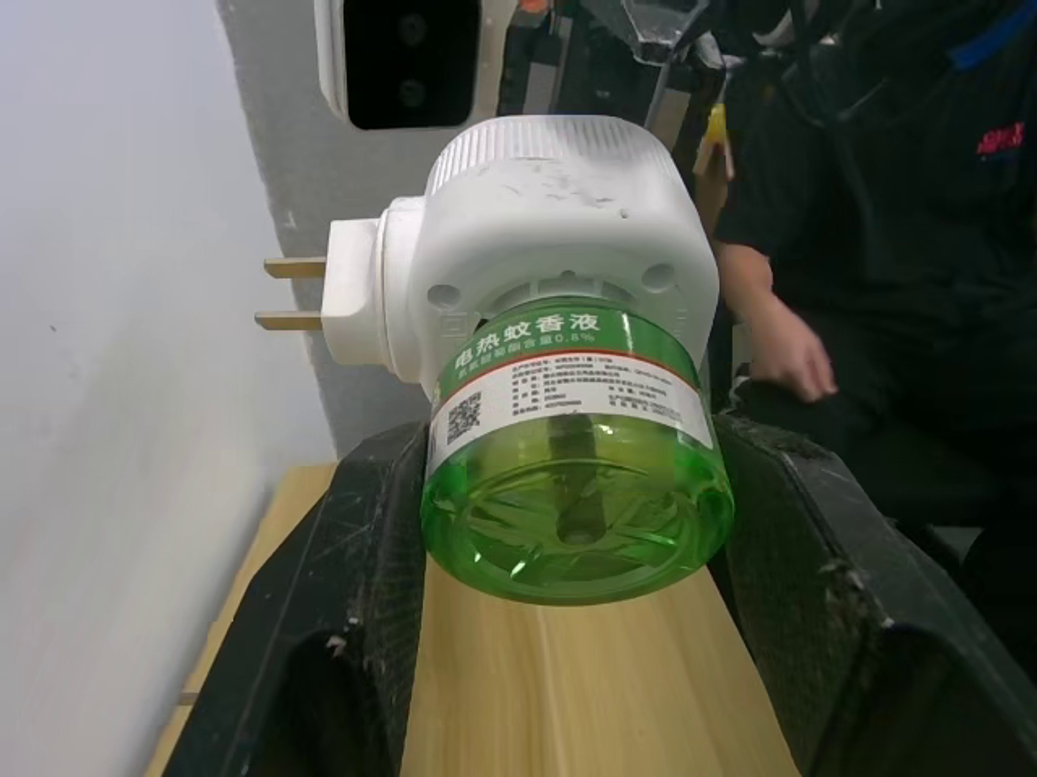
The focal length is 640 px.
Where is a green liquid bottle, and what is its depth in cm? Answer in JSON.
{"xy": [577, 489], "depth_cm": 7.4}
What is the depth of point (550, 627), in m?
0.360
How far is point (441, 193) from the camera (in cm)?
10.4
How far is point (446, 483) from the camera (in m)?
0.076
